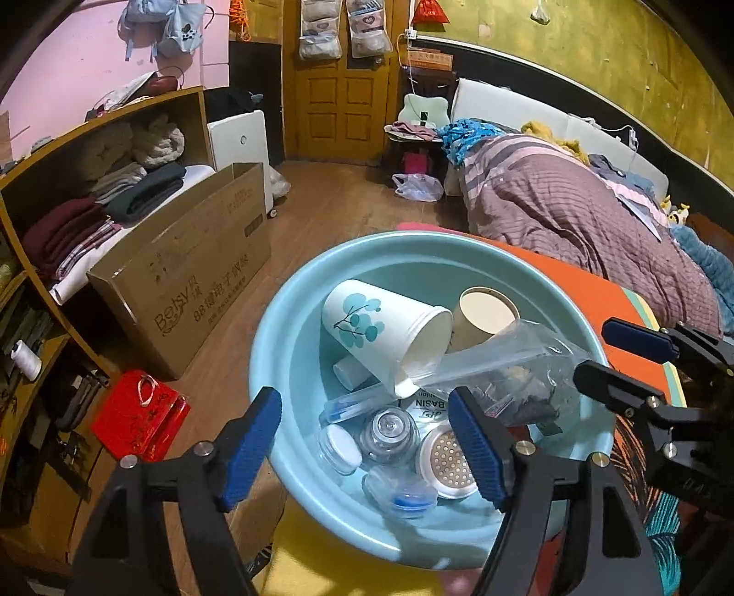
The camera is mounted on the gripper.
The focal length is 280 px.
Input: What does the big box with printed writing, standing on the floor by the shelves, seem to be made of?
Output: It seems to be made of cardboard.
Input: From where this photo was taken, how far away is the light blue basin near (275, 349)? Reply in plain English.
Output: It's roughly 17.5 cm from the lens.
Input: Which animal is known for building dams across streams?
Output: The beaver is known for building dams.
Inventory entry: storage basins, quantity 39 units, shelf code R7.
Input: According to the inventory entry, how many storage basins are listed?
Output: The entry lists 39 units.
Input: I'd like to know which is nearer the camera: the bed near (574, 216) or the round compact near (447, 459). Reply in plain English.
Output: Should be the round compact.
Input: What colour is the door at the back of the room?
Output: Orange-brown
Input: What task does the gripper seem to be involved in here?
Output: Sorting or picking up items in a basin
